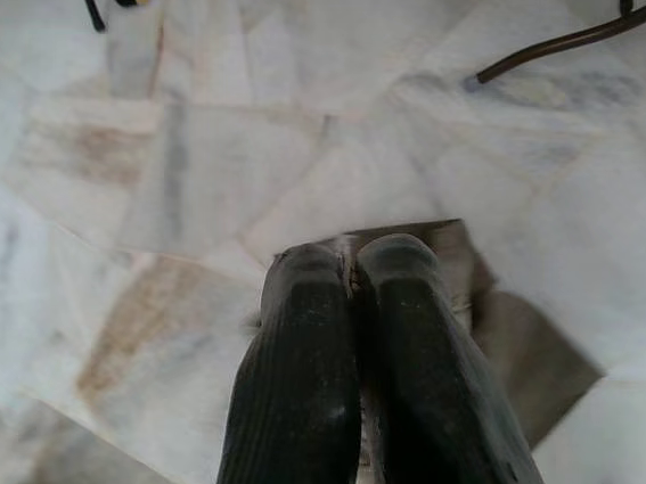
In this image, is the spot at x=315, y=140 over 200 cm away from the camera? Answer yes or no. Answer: no
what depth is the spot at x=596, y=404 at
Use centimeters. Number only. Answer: 61.5
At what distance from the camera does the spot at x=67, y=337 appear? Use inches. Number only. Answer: 32.2
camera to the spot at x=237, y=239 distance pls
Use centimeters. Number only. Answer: 80.2
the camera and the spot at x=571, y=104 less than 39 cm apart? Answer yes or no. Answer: no
